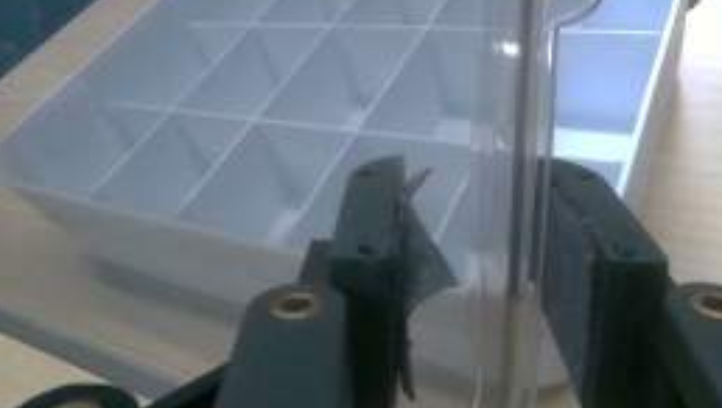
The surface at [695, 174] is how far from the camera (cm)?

Roughly 27.1 centimeters.

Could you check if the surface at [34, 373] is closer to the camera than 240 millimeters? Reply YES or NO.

NO

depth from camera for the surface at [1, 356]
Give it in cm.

I'd estimate 34.7 centimeters.

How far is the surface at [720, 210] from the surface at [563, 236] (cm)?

Straight line: 21.1 centimeters.

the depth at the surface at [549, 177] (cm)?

Looks like 9.6 centimeters.

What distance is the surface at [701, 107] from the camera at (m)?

Its depth is about 0.293 meters.

